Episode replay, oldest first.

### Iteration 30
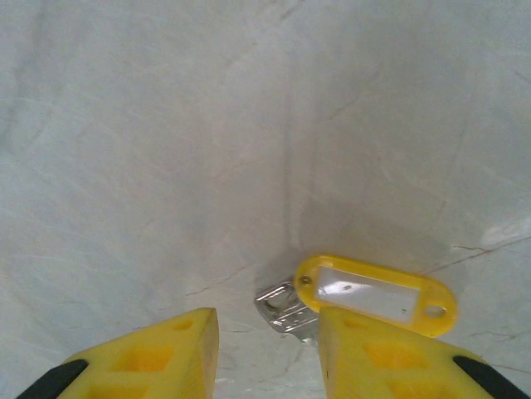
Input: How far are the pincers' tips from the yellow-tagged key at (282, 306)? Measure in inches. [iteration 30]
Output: 1.1 in

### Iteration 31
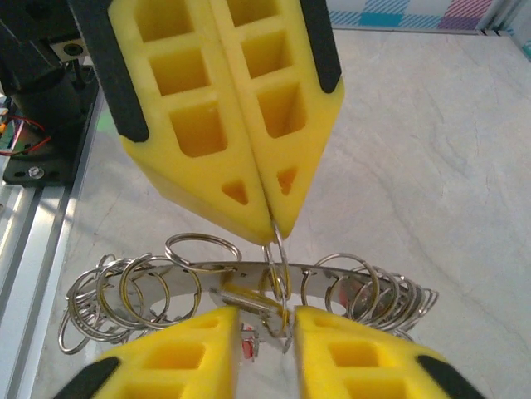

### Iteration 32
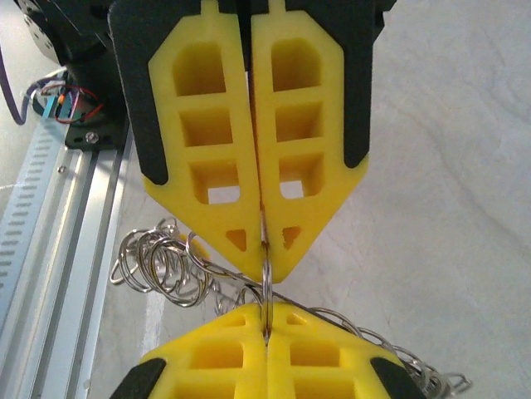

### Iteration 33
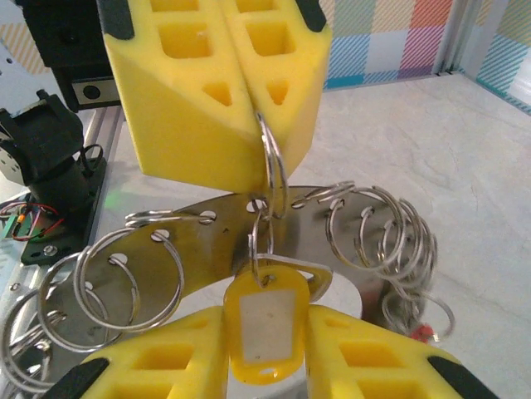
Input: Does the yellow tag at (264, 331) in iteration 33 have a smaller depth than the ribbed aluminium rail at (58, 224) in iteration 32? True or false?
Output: true
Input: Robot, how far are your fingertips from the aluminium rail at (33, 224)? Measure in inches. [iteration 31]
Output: 13.0 in
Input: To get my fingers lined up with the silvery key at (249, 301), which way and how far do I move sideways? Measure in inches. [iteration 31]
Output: 0.2 in to the left
